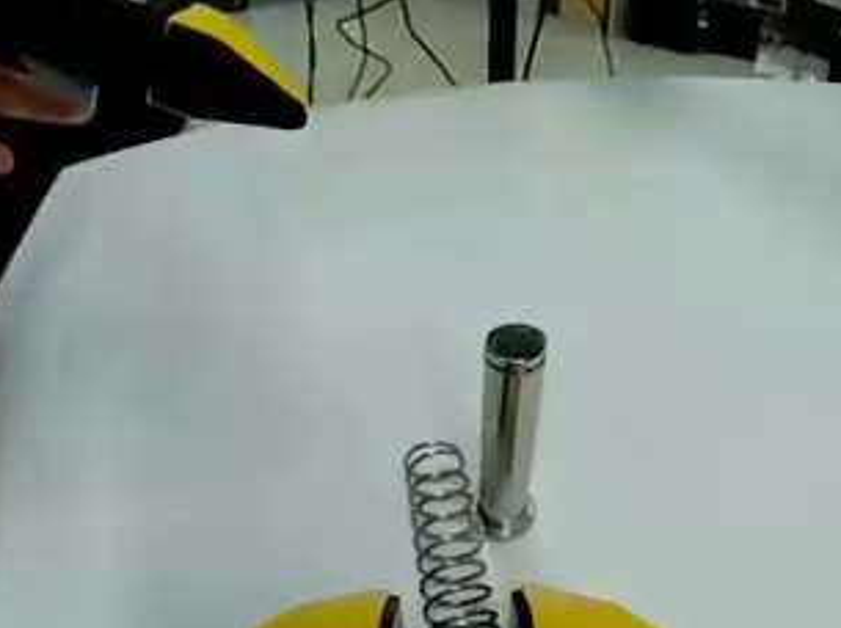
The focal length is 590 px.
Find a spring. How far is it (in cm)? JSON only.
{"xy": [461, 623], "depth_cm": 11.6}
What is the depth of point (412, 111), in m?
0.395
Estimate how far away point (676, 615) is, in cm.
11.4
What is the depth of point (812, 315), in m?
0.199
